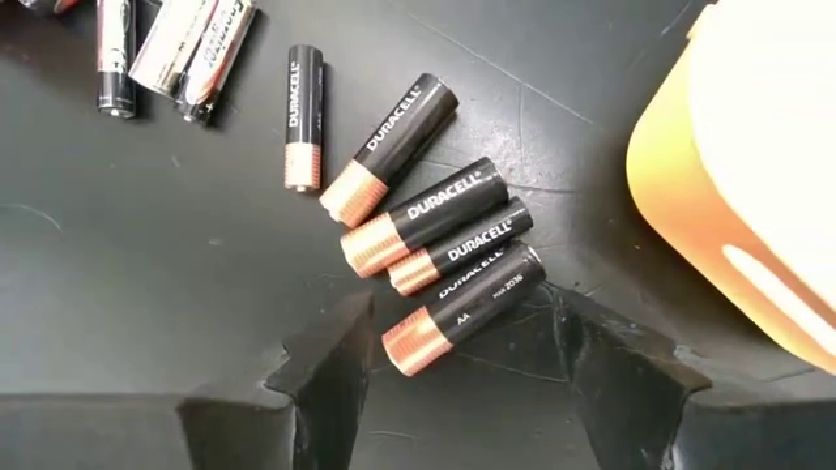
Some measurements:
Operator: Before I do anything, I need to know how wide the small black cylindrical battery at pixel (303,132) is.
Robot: 0.010 meters.
